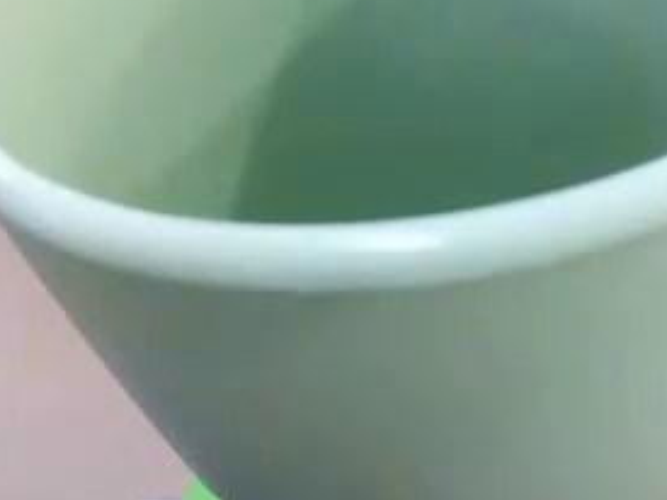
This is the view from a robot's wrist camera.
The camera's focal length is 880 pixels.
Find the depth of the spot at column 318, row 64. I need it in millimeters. 118
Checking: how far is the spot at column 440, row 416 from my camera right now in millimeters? 62
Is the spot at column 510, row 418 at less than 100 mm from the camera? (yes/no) Yes.
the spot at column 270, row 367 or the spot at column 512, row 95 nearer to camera spot at column 270, row 367
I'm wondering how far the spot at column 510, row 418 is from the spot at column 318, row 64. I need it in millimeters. 69
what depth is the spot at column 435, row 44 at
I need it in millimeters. 118
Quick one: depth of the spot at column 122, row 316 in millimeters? 62
